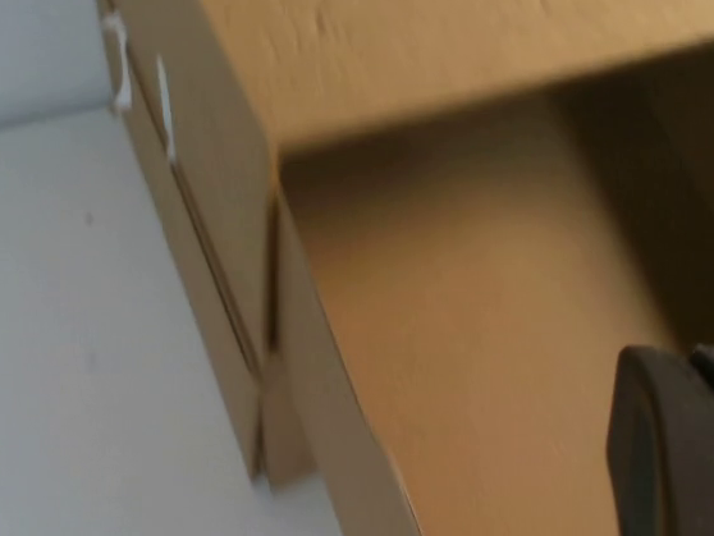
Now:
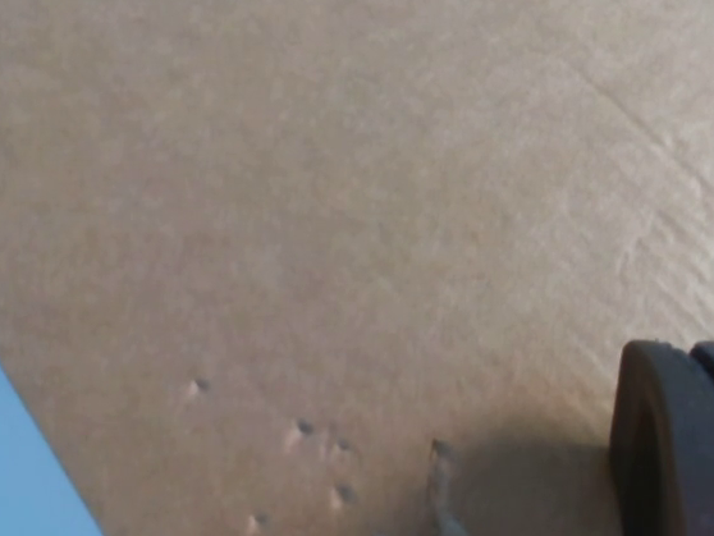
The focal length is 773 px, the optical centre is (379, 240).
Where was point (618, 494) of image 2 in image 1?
on the gripper
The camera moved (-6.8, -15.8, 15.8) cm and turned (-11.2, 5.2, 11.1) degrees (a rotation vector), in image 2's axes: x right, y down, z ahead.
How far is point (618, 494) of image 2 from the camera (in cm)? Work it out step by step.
Same point in image 1: it moves with the camera, so can't triangulate
Depth by eye ≈ 11.6 cm
